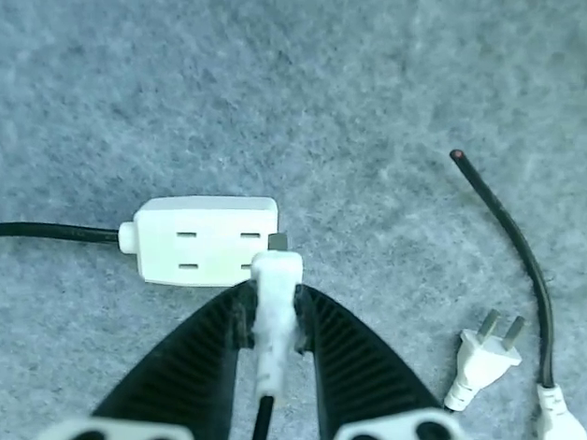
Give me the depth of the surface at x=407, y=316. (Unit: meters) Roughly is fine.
Roughly 0.18m.
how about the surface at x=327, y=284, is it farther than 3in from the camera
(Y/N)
Y.
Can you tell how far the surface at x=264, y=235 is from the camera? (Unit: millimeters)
Roughly 146mm.
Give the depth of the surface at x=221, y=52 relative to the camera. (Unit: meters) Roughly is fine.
Roughly 0.14m.
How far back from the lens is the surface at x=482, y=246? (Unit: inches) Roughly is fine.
Roughly 7in.
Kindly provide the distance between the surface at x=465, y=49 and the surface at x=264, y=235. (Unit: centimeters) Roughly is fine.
Roughly 9cm.
